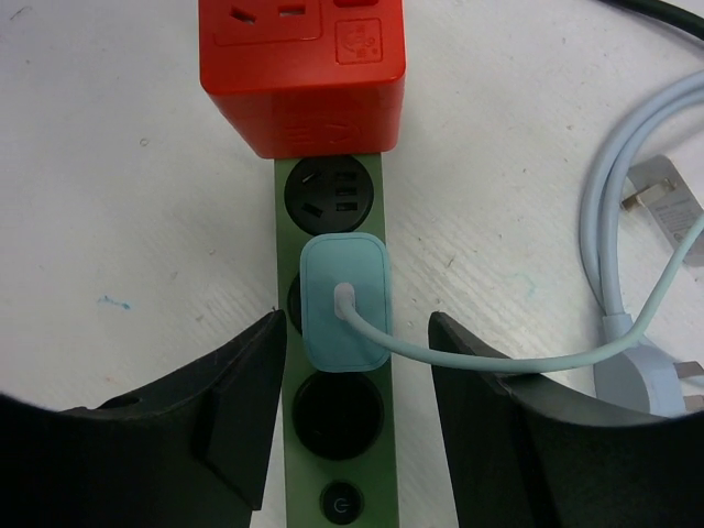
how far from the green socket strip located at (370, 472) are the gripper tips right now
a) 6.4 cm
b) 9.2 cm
a) 6.4 cm
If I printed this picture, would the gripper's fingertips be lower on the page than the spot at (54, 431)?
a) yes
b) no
b) no
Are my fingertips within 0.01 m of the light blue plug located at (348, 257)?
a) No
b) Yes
a) No
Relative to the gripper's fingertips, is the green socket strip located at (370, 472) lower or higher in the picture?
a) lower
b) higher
a) lower
